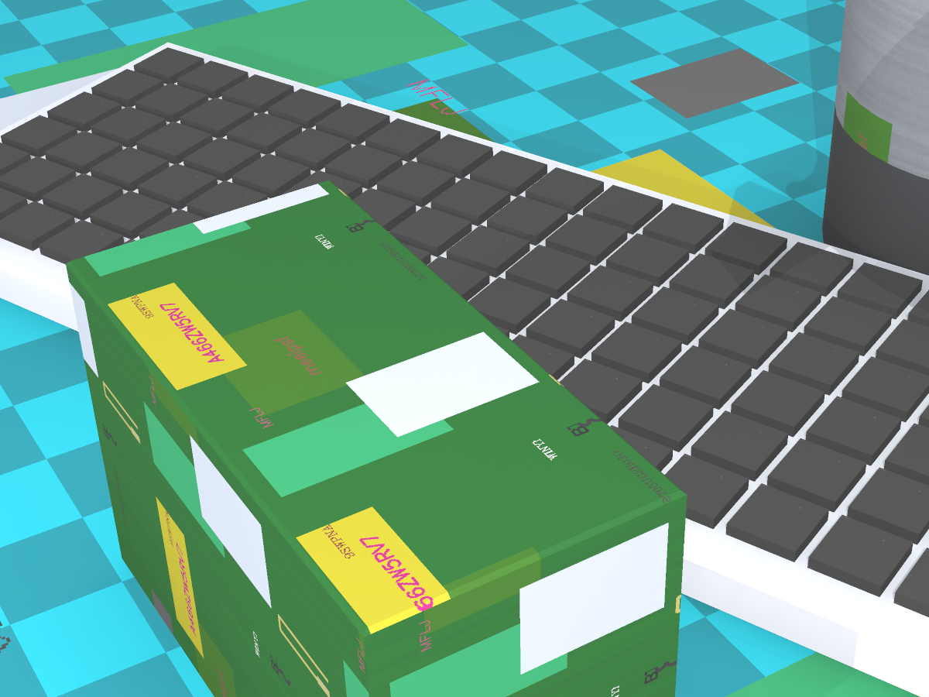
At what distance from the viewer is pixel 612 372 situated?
408 millimetres

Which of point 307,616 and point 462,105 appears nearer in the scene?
point 307,616

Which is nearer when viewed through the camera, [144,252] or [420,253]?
[144,252]

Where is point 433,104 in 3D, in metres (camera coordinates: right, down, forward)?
(-0.010, -0.080, 0.563)

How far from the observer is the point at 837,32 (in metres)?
0.599

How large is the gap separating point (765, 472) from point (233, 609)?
13.0 cm

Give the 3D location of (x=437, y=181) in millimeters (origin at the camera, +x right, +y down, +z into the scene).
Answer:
(-8, -47, 486)

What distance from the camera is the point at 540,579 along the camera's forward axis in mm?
266

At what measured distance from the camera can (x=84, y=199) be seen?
1.586 feet

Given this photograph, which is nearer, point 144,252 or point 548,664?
point 548,664

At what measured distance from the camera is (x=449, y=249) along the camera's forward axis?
0.456 m

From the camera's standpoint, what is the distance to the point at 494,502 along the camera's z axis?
0.274m

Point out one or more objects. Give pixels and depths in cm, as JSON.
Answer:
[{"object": "box", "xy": [365, 472], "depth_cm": 28.1}]

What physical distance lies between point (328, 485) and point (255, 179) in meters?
0.226

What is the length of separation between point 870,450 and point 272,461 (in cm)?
15.6

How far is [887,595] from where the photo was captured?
34.7 centimetres

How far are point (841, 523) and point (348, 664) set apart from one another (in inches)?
5.50

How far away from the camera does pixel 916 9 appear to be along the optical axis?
0.414 metres
